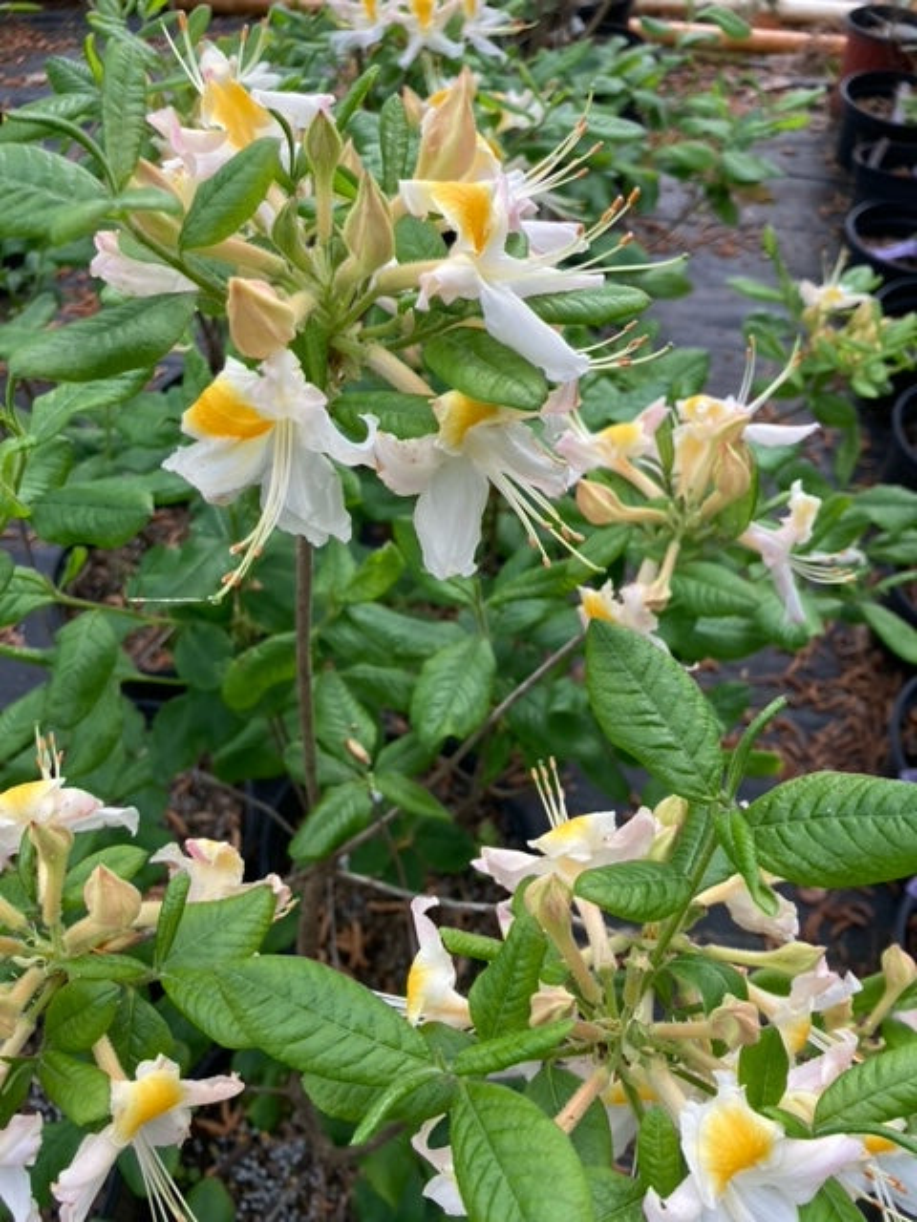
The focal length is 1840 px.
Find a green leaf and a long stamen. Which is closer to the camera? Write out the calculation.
Green leaf: pixel (306, 1018), depth ≈ 39.1 cm
Long stamen: pixel (268, 506), depth ≈ 46.0 cm
Depths: 39.1 < 46.0
Closer: green leaf
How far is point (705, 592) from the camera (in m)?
0.641
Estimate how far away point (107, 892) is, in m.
0.460
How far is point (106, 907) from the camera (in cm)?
46.3
